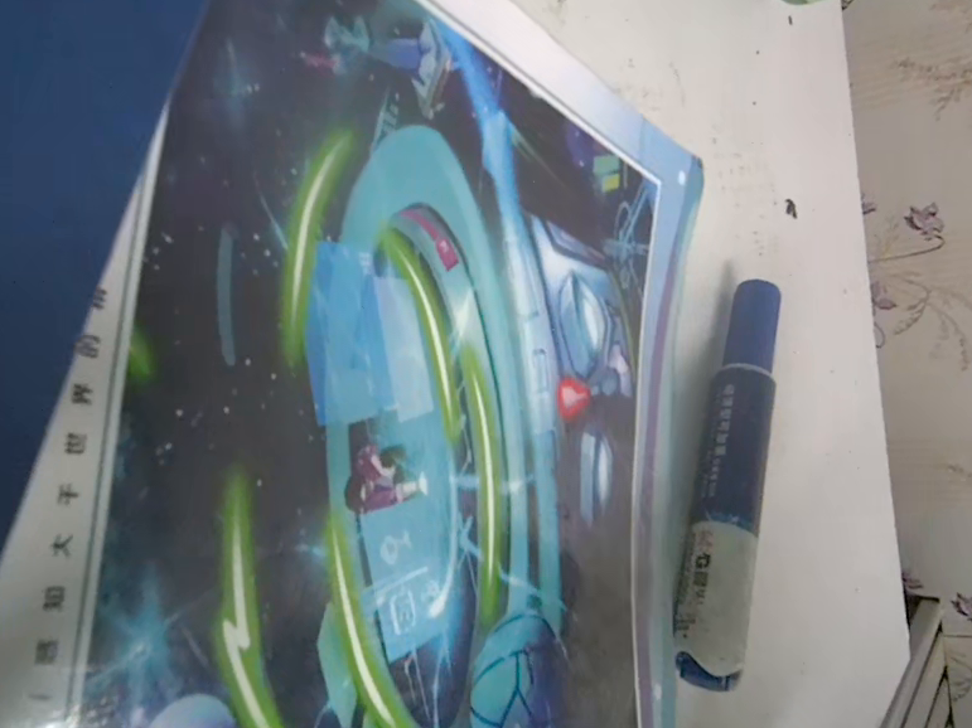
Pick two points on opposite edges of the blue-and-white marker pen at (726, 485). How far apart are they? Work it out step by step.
Actual span ≈ 12.7 cm
Edges: (704, 687), (749, 281)
Span in pixels = √((749 − 704)² + (687 − 281)²) = 408 px
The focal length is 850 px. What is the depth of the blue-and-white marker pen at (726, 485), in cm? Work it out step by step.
Distance from the camera = focal length × actual span / span in pixels = 850 × 12.7 / 408 = 26.5 cm
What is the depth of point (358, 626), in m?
0.155
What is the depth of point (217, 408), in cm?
13.6
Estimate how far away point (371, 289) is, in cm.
16.4
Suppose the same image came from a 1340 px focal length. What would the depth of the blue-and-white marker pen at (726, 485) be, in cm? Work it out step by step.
Distance from the camera = focal length × actual span / span in pixels = 1340 × 12.7 / 408 = 41.7 cm
